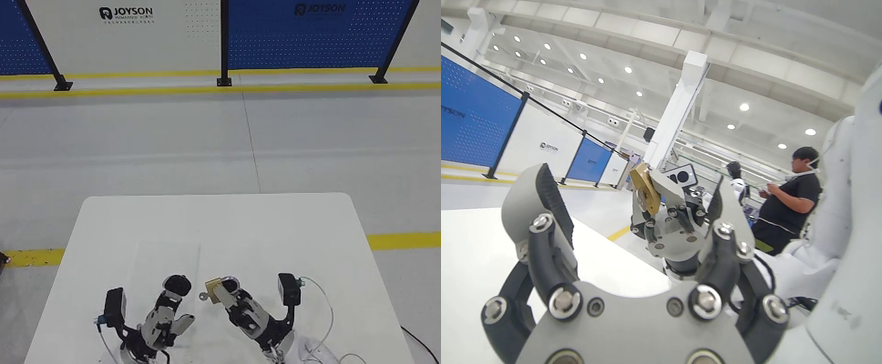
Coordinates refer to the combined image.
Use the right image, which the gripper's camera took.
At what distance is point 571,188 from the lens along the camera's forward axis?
333.0cm

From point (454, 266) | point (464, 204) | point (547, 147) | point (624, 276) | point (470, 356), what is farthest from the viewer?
point (547, 147)

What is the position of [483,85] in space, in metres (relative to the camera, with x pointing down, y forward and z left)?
(-0.959, 1.558, 1.762)

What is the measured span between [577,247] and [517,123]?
93.18 inches

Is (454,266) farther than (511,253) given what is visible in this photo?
No

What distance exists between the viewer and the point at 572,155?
3.38m

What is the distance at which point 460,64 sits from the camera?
1316 millimetres

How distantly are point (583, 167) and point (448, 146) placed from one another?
7.870 feet

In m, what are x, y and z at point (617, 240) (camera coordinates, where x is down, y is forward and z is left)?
(0.754, 2.374, 0.570)

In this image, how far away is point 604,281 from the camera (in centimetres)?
45.5

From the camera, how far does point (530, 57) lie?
20.095 feet

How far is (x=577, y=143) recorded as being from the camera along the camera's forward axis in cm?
331.3

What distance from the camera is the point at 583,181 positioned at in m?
4.39

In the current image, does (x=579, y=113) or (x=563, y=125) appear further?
(x=579, y=113)

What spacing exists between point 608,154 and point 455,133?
10.282 feet

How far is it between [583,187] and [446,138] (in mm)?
2561

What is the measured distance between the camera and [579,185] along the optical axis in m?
3.85
